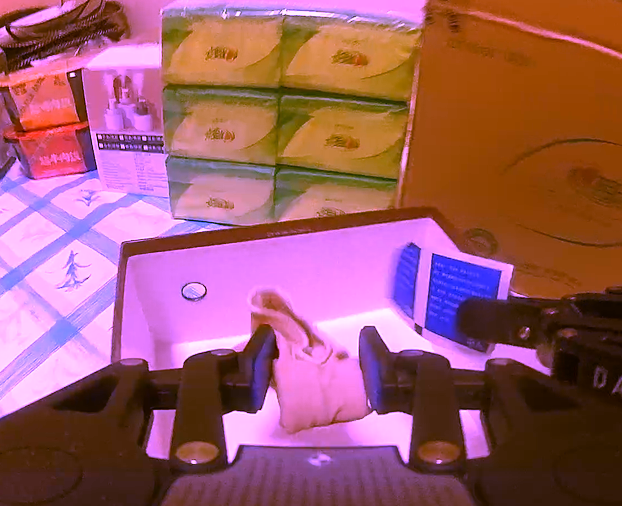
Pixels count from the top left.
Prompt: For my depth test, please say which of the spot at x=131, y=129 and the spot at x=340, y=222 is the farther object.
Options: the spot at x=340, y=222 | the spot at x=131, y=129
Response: the spot at x=131, y=129

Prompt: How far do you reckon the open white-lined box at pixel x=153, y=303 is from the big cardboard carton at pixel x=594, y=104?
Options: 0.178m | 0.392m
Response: 0.392m

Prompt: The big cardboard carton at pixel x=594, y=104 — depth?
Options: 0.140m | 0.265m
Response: 0.265m

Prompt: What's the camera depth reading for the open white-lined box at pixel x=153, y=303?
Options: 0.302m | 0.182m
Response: 0.302m

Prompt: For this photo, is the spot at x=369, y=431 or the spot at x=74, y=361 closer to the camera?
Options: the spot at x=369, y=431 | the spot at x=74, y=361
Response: the spot at x=369, y=431

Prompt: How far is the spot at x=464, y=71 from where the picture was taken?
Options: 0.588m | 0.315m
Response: 0.315m

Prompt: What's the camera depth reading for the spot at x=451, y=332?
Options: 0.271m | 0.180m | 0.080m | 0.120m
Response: 0.180m

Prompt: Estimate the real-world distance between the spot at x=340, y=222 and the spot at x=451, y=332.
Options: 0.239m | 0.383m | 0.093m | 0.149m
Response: 0.149m

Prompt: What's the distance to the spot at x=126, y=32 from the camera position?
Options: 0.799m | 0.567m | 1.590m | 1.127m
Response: 1.127m

